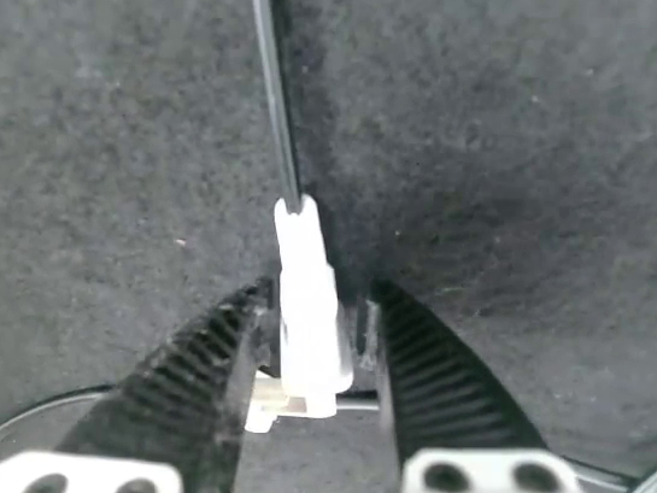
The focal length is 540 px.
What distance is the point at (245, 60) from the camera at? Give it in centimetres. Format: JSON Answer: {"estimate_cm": 8.3}
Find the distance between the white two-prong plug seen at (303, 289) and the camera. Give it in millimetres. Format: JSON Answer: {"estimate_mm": 108}
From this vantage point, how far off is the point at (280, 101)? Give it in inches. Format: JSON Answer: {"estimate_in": 3.4}
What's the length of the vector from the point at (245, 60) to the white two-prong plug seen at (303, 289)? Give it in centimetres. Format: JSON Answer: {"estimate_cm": 4.5}
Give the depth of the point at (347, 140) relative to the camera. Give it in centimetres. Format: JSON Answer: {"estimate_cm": 9.0}
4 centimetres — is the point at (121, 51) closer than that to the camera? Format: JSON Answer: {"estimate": false}
